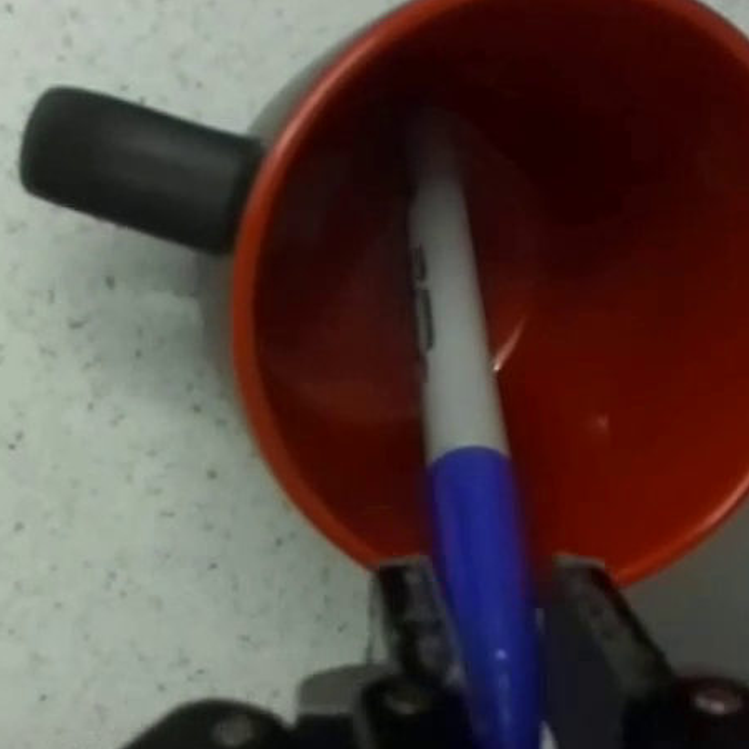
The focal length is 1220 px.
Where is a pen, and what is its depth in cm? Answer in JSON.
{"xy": [459, 330], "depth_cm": 19.0}
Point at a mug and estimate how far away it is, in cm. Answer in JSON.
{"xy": [658, 226], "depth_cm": 20.7}
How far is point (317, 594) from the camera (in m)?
0.26
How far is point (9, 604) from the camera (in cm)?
25.2
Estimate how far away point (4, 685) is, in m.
0.26
